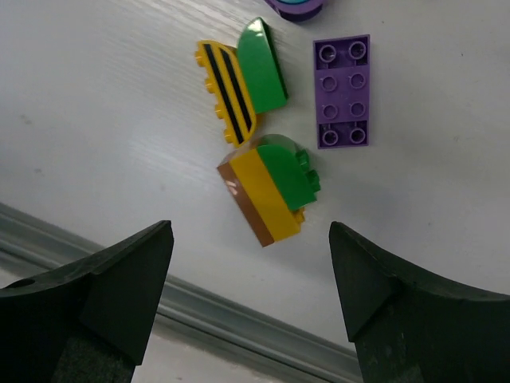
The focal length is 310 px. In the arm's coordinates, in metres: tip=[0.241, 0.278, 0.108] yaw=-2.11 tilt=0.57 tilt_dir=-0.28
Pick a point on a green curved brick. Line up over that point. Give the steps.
Green curved brick: pixel (263, 65)
Spot straight below the gripper: (267, 192)
Error right in the picture ≈ -0.003 m
Error up in the picture ≈ 0.076 m
Picture right, in the arm's axes = (cos(yaw), sin(yaw)) = (cos(-2.11), sin(-2.11)) = (-0.513, -0.858)
Picture up, in the arm's axes = (-sin(yaw), cos(yaw)) = (0.858, -0.513)
Move = error right × picture right + error up × picture up = -0.003 × (-0.513, -0.858) + 0.076 × (0.858, -0.513) = (0.067, -0.036) m
Goal = tip + move = (0.241, 0.278) + (0.067, -0.036) = (0.308, 0.242) m
Distance to move = √(0.067² + (-0.036)²) = 0.076 m
Lined up already (within 0.02 m)? 0.076 ≥ 0.02, so no
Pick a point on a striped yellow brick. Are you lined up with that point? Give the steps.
Striped yellow brick: pixel (225, 92)
Spot straight below the gripper: (267, 192)
Error right in the picture ≈ -0.025 m
Error up in the picture ≈ 0.061 m
Picture right, in the arm's axes = (cos(yaw), sin(yaw)) = (cos(-2.11), sin(-2.11)) = (-0.513, -0.858)
Picture up, in the arm's axes = (-sin(yaw), cos(yaw)) = (0.858, -0.513)
Move = error right × picture right + error up × picture up = -0.025 × (-0.513, -0.858) + 0.061 × (0.858, -0.513) = (0.065, -0.010) m
Goal = tip + move = (0.241, 0.278) + (0.065, -0.010) = (0.306, 0.268) m
Distance to move = √(0.065² + (-0.010)²) = 0.066 m
Lined up (within 0.02 m)? 0.066 ≥ 0.02, so no
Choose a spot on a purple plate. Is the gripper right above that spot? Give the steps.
Purple plate: pixel (343, 92)
Spot straight below the gripper: (267, 192)
Error right in the picture ≈ 0.042 m
Error up in the picture ≈ 0.062 m
Picture right, in the arm's axes = (cos(yaw), sin(yaw)) = (cos(-2.11), sin(-2.11)) = (-0.513, -0.858)
Picture up, in the arm's axes = (-sin(yaw), cos(yaw)) = (0.858, -0.513)
Move = error right × picture right + error up × picture up = 0.042 × (-0.513, -0.858) + 0.062 × (0.858, -0.513) = (0.032, -0.068) m
Goal = tip + move = (0.241, 0.278) + (0.032, -0.068) = (0.273, 0.210) m
Distance to move = √(0.032² + (-0.068)²) = 0.075 m
Lined up (within 0.02 m)? 0.075 ≥ 0.02, so no
